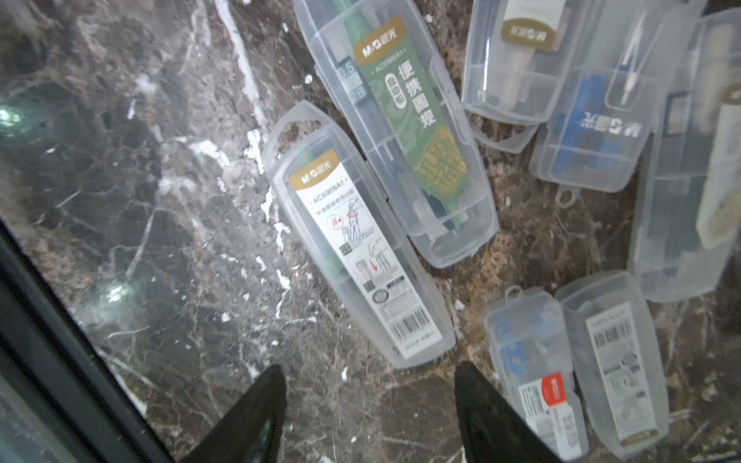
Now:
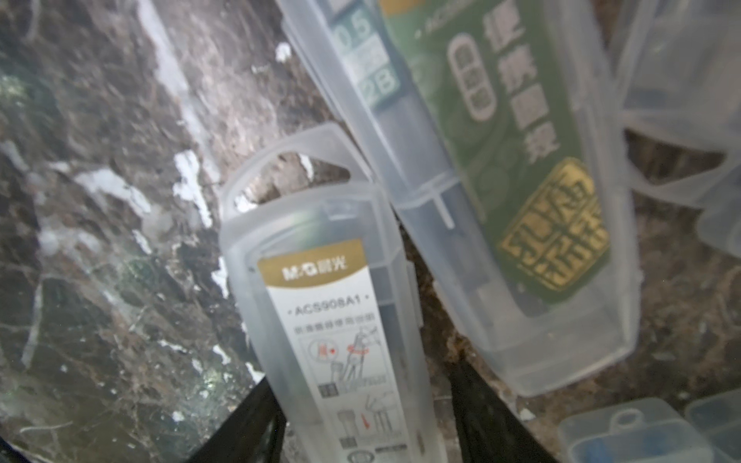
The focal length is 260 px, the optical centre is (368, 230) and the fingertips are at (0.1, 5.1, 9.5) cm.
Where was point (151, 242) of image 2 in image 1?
[227, 185]
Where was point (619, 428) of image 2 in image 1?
[511, 301]
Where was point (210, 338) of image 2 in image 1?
[254, 251]
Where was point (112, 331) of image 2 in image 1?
[192, 248]
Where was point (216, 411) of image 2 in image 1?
[253, 311]
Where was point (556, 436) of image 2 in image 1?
[481, 323]
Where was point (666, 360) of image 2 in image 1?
[536, 258]
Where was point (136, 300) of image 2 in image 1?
[211, 224]
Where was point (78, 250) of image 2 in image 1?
[181, 191]
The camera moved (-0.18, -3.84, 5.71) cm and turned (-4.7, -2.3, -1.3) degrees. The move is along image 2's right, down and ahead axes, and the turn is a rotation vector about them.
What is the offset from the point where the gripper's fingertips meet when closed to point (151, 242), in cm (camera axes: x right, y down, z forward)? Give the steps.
In image 1: (227, 185)
Lens distortion: small
With the camera's turn undone = (227, 185) rotated by (4.7, 2.3, 1.3) degrees = (239, 161)
Parallax in x = 239 - 151 = 88 px
Pixels from centre = 239 - 368 = -129 px
Depth = (focal length * move right - pixels from centre * move ahead) / parallax = (260 * (-0.18) - (-129) * 5.71) / 88 = (-46.8 - (-736.59)) / 88 = 689.79 / 88 = 7.8 cm
Right of the camera = (x - centre x) * depth / focal length = (151 - 368) * 7.8 / 260 = -6.5 cm
Down from the camera = (y - centre y) * depth / focal length = (242 - 230) * 7.8 / 260 = 0.4 cm
From the fingertips = (right, down, depth) - fingertips = (-6.5, 0.4, 7.8) - (0.1, 5.1, 9.5) = (-6.6, -4.7, -1.7) cm
Would closing now pinch that exact spot? no
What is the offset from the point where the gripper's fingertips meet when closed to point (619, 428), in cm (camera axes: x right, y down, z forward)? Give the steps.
In image 1: (511, 301)
Lens distortion: small
With the camera's turn undone = (511, 301) rotated by (4.7, 2.3, 1.3) degrees = (521, 283)
Parallax in y = 283 - 428 = -145 px
Pixels from centre = 283 - 230 = 53 px
Depth = (focal length * move down - pixels from centre * move ahead) / parallax = (260 * (-3.84) - 53 * 5.71) / (-145) = (-998.4 - 302.63) / (-145) = -1301.03 / (-145) = 9.0 cm
Right of the camera ≈ 8.7 cm
Down from the camera ≈ 6.4 cm
From the fingertips = (right, down, depth) - fingertips = (8.7, 6.4, 9.0) - (0.1, 5.1, 9.5) = (8.6, 1.3, -0.5) cm
Would closing now pinch that exact spot? no
